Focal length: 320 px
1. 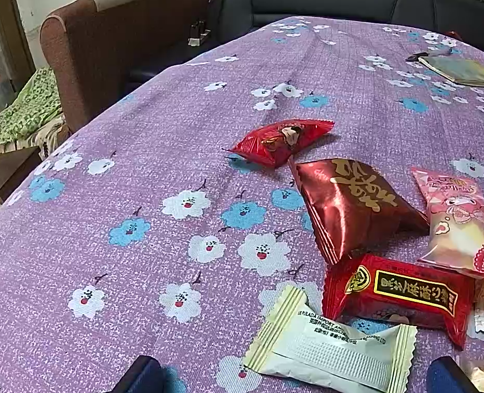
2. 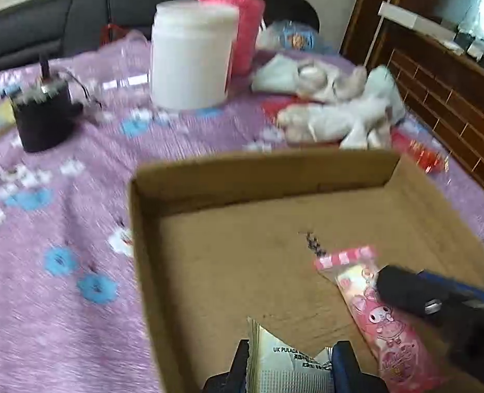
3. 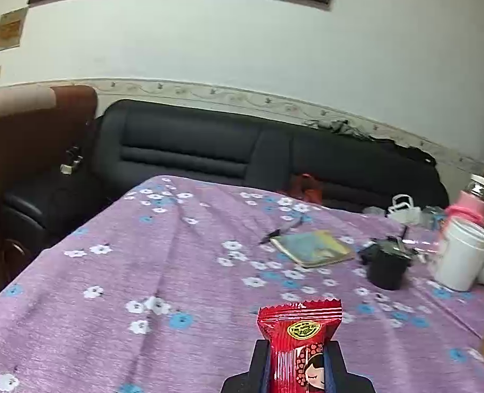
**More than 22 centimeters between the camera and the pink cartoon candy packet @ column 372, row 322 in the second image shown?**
No

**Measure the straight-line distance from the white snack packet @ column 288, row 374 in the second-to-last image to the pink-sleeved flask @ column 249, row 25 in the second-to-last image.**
37.5 centimeters

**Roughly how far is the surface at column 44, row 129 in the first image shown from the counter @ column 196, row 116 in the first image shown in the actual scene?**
150.6 centimeters

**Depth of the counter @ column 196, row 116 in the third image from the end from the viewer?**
24.8 centimeters

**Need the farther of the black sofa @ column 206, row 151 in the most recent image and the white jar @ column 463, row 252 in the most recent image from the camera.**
The black sofa

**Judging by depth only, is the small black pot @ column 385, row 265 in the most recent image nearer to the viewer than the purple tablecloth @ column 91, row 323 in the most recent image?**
No

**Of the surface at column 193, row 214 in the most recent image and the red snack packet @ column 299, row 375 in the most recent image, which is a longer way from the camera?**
The surface at column 193, row 214 in the most recent image

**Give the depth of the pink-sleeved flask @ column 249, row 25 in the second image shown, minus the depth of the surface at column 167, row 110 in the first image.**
8.5 centimeters

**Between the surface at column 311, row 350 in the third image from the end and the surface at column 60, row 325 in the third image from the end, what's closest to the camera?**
The surface at column 311, row 350 in the third image from the end

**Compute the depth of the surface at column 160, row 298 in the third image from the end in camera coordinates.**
13.1 centimeters

